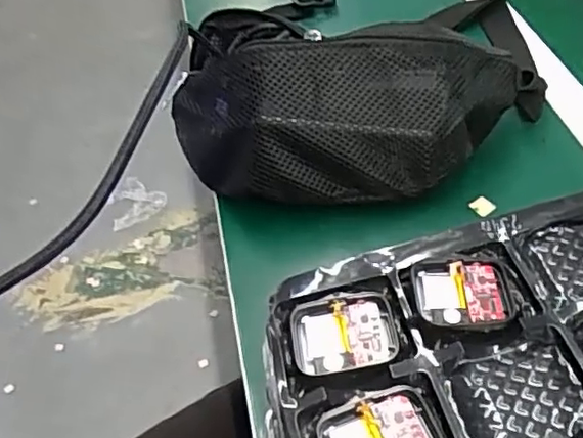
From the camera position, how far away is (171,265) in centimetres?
141.8

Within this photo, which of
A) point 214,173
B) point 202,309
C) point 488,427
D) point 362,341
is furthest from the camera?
point 202,309

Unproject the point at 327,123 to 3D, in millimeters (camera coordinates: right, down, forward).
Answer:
(26, -66, 427)

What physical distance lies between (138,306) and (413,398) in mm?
1173

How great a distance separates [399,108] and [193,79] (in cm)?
16.4

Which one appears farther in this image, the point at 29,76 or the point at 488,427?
the point at 29,76

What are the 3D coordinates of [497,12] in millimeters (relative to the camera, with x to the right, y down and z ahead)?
(215, -215, 623)

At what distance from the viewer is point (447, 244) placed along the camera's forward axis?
10.73 inches

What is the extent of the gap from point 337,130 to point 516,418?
25.3cm

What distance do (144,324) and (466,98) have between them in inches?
40.32

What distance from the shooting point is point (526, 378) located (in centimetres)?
23.2

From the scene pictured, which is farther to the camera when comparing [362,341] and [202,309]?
[202,309]

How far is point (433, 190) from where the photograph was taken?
442 millimetres

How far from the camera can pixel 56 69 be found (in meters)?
1.933

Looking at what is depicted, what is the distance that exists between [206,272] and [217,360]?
22.0 cm

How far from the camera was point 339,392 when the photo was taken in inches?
9.56

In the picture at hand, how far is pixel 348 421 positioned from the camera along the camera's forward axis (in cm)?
23.0

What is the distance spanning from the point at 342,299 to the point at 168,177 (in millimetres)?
1299

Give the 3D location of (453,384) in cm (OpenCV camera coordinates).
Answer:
(6.6, 6.7, 24.0)

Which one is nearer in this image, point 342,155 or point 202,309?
point 342,155

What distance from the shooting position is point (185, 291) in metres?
1.345

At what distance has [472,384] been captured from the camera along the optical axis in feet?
0.777

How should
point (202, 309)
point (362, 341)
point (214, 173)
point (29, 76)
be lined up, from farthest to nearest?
point (29, 76) → point (202, 309) → point (214, 173) → point (362, 341)
